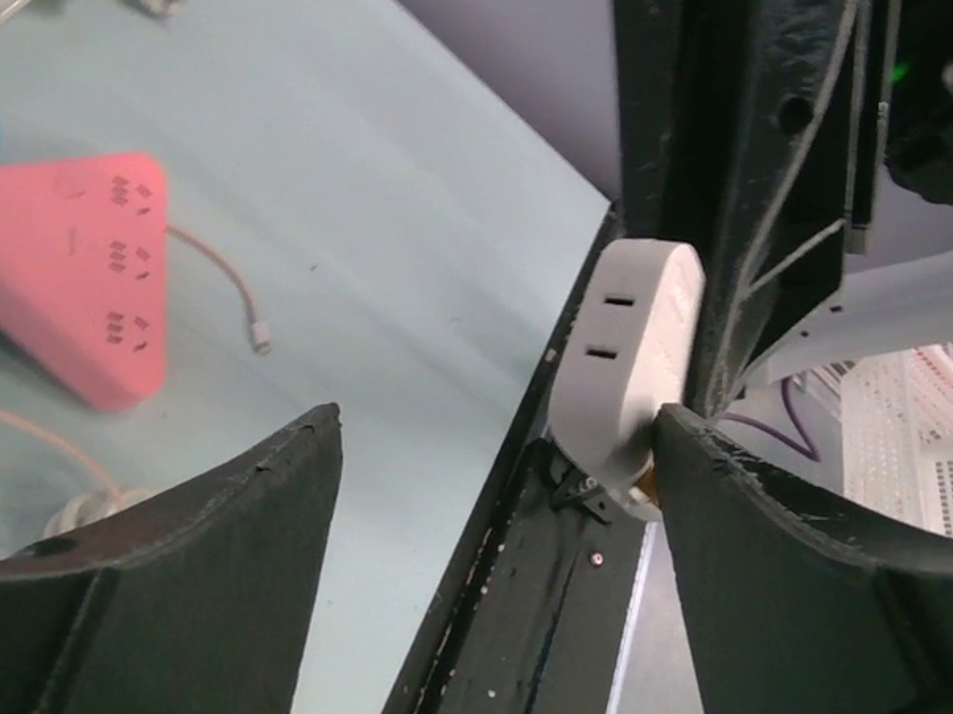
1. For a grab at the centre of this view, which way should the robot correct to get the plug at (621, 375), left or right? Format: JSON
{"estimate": "right"}
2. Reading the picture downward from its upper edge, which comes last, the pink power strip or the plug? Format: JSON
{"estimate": "the plug"}
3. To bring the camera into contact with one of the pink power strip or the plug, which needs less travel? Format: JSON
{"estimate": "the plug"}
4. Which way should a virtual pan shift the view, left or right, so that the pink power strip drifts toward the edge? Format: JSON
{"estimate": "right"}
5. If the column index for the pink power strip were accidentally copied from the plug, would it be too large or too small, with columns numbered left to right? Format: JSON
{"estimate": "too large"}
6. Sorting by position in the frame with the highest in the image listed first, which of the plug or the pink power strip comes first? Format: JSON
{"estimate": "the pink power strip"}
